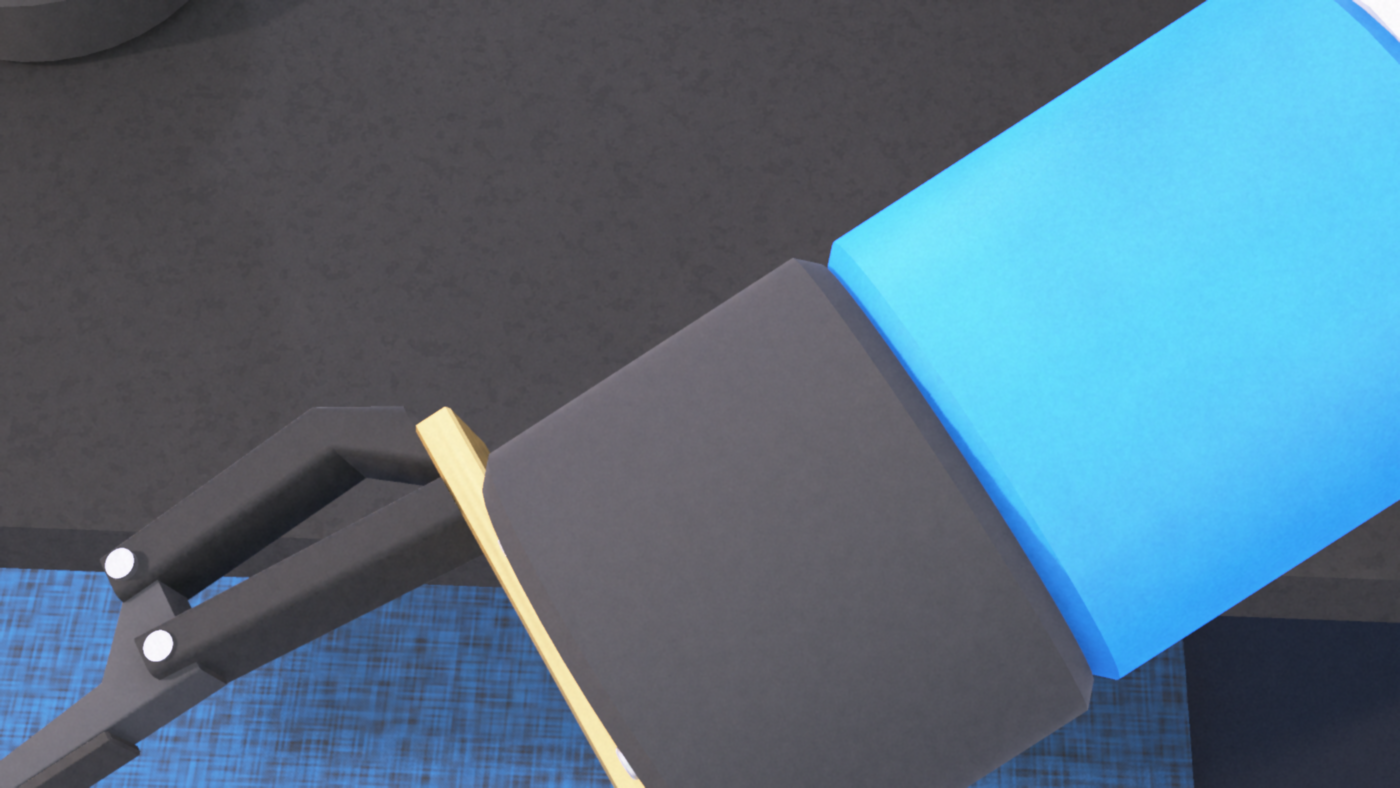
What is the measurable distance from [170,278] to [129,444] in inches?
2.46

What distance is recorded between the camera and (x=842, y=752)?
0.940 feet

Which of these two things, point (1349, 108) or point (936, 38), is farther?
point (936, 38)

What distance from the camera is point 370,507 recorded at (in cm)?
68.4

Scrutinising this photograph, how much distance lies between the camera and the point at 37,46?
2.528 ft

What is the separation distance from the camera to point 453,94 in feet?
2.53

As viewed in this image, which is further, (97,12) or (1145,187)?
(97,12)

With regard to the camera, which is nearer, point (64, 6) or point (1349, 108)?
point (1349, 108)

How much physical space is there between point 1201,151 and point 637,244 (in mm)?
458

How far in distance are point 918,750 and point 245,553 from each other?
0.369 feet

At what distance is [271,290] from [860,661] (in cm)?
47.7

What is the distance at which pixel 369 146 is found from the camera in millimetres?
760

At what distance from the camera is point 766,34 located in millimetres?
785

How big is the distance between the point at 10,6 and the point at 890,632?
1.826 ft

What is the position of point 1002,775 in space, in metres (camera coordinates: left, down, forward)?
(-0.169, 0.213, 1.285)

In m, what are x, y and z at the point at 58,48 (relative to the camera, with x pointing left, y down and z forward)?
(0.216, -0.116, 0.773)

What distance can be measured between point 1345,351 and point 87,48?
58.1 centimetres

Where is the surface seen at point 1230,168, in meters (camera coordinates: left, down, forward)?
(-0.066, -0.028, 0.285)

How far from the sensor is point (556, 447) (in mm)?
301

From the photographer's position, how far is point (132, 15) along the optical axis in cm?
77.4

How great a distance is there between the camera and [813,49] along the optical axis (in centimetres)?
78.1
